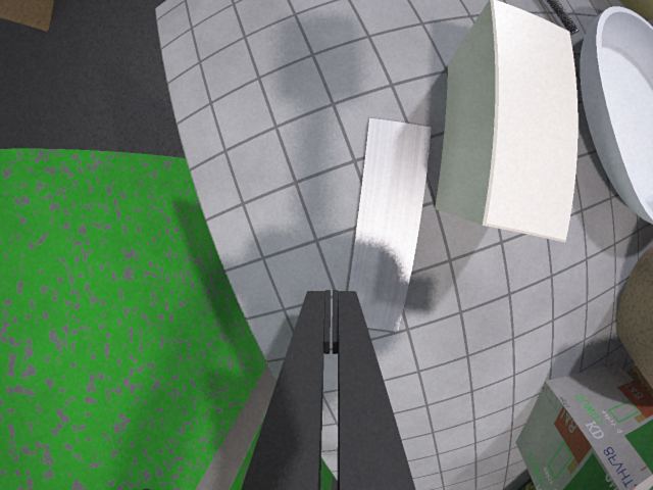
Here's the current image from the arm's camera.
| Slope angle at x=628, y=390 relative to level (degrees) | 90 degrees |
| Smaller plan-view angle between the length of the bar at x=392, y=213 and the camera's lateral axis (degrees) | 84 degrees |
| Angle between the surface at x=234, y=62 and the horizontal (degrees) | 0 degrees |
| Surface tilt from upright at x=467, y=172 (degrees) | 0 degrees |
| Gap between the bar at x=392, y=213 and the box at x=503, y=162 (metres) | 0.007 meters |
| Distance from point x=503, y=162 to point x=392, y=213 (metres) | 0.065 meters |
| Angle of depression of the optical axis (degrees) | 76 degrees |
